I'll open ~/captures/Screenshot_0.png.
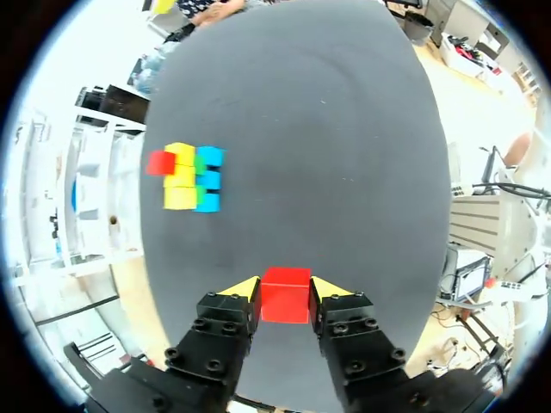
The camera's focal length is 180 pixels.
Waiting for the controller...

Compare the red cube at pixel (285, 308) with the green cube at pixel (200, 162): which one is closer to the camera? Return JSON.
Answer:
{"answer": "red cube"}
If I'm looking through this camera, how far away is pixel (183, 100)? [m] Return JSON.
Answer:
{"answer_m": 0.319}
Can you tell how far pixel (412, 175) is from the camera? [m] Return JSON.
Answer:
{"answer_m": 0.208}
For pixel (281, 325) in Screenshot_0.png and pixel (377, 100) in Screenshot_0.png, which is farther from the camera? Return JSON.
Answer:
{"answer": "pixel (281, 325) in Screenshot_0.png"}
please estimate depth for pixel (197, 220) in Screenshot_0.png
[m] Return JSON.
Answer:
{"answer_m": 0.313}
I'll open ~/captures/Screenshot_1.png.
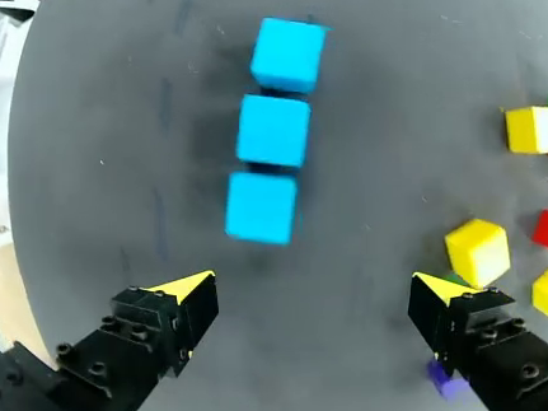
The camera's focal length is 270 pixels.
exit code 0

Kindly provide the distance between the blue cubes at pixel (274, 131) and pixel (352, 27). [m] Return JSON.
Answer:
{"answer_m": 0.088}
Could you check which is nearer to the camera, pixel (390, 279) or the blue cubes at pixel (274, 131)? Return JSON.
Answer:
{"answer": "blue cubes at pixel (274, 131)"}
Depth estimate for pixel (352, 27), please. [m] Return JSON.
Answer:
{"answer_m": 0.130}
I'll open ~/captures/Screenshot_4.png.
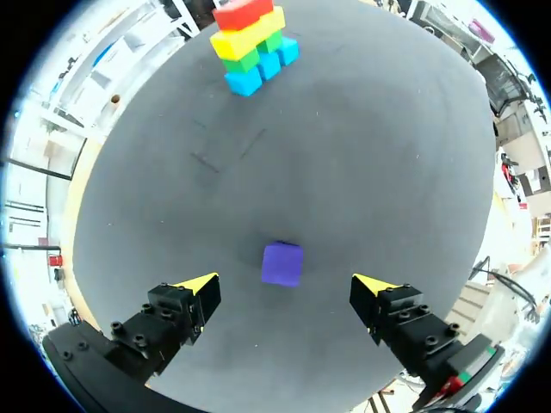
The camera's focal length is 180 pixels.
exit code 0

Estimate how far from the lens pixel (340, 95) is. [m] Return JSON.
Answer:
{"answer_m": 0.177}
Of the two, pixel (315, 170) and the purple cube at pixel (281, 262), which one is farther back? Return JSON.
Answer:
{"answer": "pixel (315, 170)"}
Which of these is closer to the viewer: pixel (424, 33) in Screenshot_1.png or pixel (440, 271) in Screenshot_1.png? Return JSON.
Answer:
{"answer": "pixel (424, 33) in Screenshot_1.png"}
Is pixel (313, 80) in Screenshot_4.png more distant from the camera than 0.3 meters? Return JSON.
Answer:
{"answer": false}
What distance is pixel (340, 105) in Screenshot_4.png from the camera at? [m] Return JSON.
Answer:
{"answer_m": 0.176}
